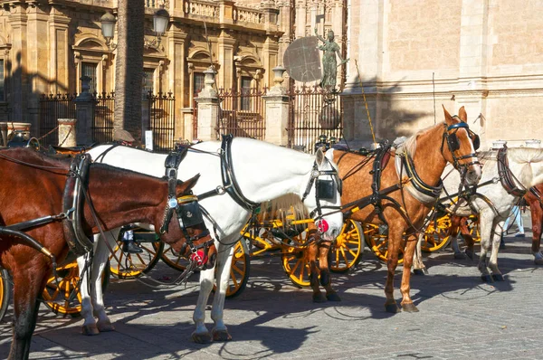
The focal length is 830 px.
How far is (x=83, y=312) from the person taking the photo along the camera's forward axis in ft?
26.1

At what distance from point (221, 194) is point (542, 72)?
1360 centimetres

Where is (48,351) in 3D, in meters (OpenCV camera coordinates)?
(-1.94, 1.49, 7.18)

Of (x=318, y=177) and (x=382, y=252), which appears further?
(x=382, y=252)

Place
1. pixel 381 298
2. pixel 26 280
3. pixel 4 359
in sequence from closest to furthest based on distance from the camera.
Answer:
1. pixel 26 280
2. pixel 4 359
3. pixel 381 298

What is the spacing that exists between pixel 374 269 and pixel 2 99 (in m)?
26.3

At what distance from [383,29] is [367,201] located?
12889 mm

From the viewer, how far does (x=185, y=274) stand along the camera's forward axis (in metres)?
6.71

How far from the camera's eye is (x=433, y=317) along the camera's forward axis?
896cm

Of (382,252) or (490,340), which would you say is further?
(382,252)

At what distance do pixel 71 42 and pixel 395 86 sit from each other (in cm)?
1745

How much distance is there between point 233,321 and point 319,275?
178 centimetres

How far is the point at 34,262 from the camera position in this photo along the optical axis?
5.88 meters

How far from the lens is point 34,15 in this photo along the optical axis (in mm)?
32781

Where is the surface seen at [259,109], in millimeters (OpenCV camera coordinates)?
(-555, -3187, 37500)

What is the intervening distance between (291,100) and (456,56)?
221 inches

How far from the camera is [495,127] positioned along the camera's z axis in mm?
19812

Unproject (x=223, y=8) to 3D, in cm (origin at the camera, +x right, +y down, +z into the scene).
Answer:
(-230, -816, 3925)

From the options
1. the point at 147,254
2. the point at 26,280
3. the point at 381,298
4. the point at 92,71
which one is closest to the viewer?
the point at 26,280

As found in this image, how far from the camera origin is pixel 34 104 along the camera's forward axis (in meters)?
33.3

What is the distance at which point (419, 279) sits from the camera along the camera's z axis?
38.5 feet

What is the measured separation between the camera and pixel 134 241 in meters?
9.77

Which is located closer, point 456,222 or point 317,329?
point 317,329
